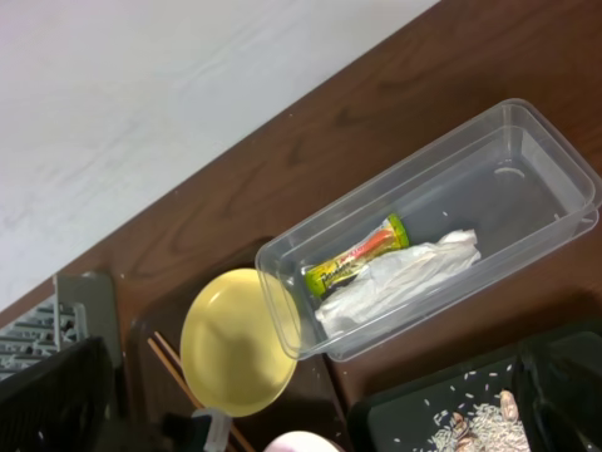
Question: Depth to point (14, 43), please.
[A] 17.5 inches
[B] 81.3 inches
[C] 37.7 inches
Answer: A

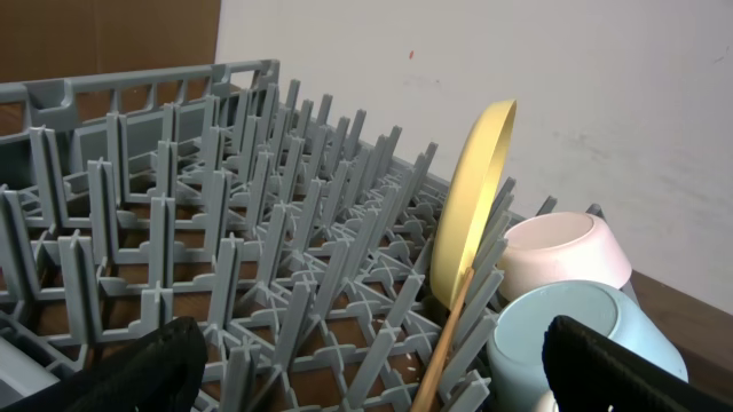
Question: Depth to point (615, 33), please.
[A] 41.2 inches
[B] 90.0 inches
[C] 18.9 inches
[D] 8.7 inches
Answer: C

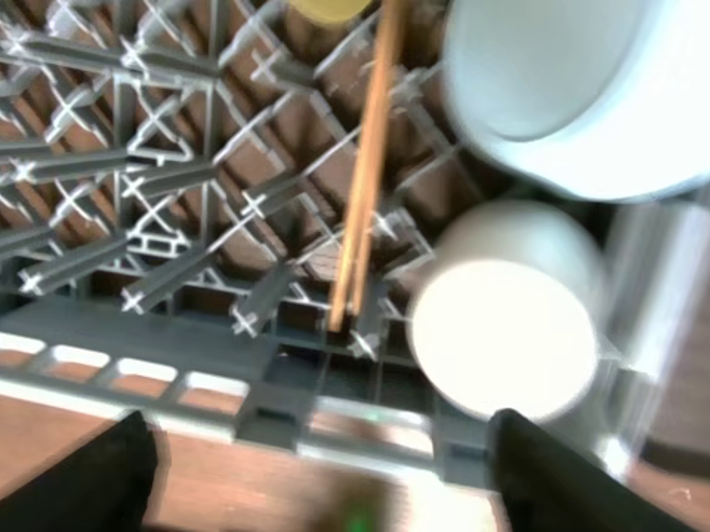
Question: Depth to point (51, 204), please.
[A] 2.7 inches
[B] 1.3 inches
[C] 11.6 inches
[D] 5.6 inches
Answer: C

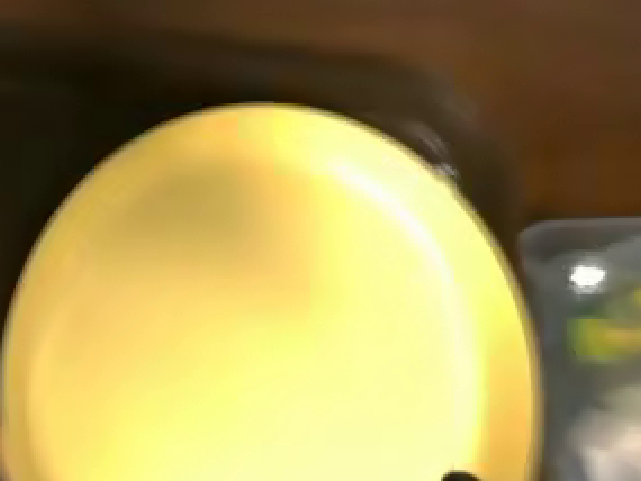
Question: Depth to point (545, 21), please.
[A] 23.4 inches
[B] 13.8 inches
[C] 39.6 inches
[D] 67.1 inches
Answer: B

